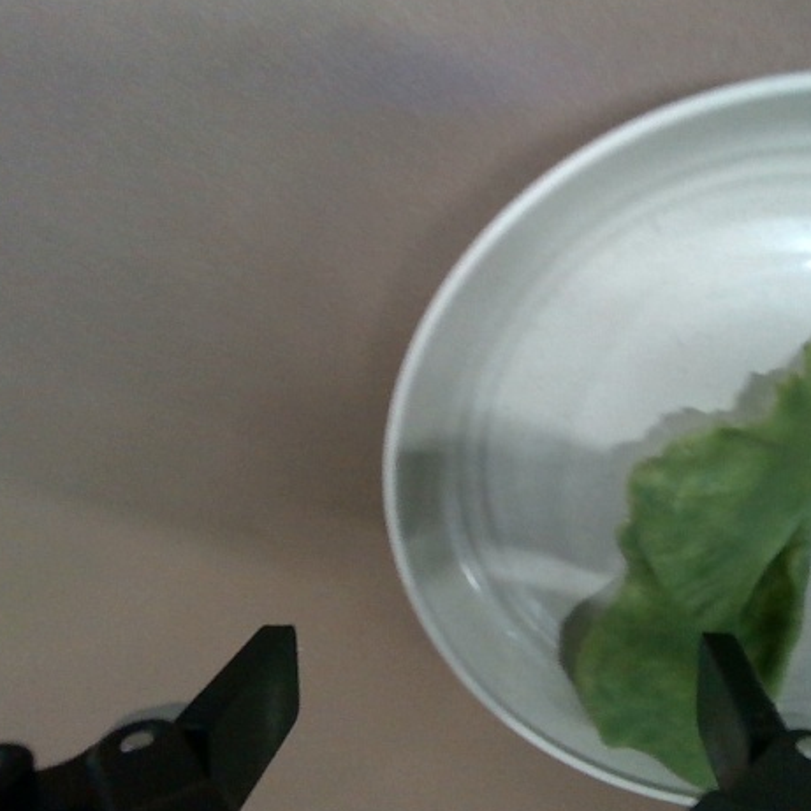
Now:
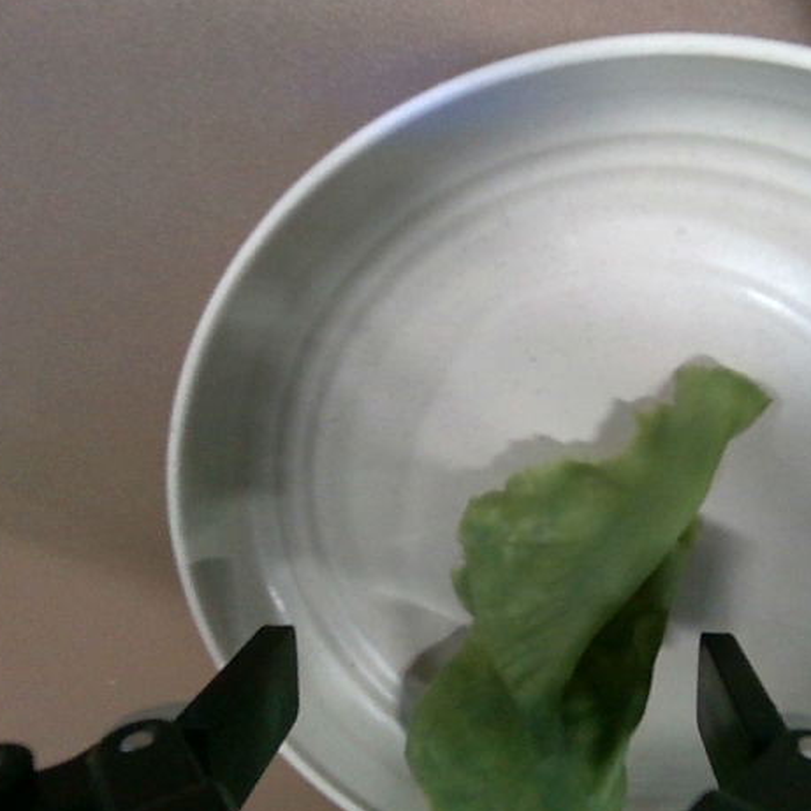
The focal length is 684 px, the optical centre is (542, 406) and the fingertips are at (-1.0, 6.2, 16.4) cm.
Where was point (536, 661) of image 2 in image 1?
[715, 592]
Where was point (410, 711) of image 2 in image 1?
[572, 655]
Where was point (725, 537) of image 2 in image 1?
out of view
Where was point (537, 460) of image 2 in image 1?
[687, 429]
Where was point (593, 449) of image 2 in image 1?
[734, 416]
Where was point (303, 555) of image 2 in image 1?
[478, 524]
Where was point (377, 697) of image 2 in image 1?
[542, 645]
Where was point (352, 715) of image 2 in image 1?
[522, 660]
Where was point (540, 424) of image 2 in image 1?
[687, 399]
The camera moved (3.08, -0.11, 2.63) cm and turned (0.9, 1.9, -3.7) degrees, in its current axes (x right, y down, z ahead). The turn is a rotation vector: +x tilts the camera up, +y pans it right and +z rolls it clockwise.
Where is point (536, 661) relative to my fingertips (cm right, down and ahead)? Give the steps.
In image 1: (715, 592)
Lens distortion: small
Without the rotation = (715, 592) rotated by (-0.9, -1.9, 3.7) degrees = (679, 612)
Shift in x = 679 − 536 = 143 px
Pixels from centre = 679 − 542 = 137 px
Depth = (focal length × move right − pixels from centre × move ahead) / shift = (684 × 3.08 − 137 × 2.63) / 143 = (2106.72 − 360.31) / 143 = 1746.41 / 143 = 12.2 cm
Right of the camera = (x − centre x) × depth / focal length = (536 − 542) × 12.2 / 684 = -0.1 cm
Down from the camera = (y − centre y) × depth / focal length = (661 − 406) × 12.2 / 684 = 4.5 cm
Offset = (right, down, depth) − fingertips = (-0.1, 4.5, 12.2) − (-1.0, 6.2, 16.4) = (0.9, -1.7, -4.2) cm
Between the fingers? no
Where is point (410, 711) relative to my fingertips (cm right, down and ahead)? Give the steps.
In image 1: (572, 655)
Lens distortion: small
Without the rotation = (572, 655) rotated by (-0.9, -1.9, 3.7) degrees = (533, 668)
Shift in x = 533 − 410 = 123 px
Pixels from centre = 533 − 542 = -9 px
Depth = (focal length × move right − pixels from centre × move ahead) / shift = (684 × 3.08 − (-9) × 2.63) / 123 = (2106.72 − (-23.67)) / 123 = 2130.39 / 123 = 17.3 cm
Right of the camera = (x − centre x) × depth / focal length = (410 − 542) × 17.3 / 684 = -3.3 cm
Down from the camera = (y − centre y) × depth / focal length = (711 − 406) × 17.3 / 684 = 7.7 cm
Offset = (right, down, depth) − fingertips = (-3.3, 7.7, 17.3) − (-1.0, 6.2, 16.4) = (-2.3, 1.5, 0.9) cm
Between the fingers? maybe
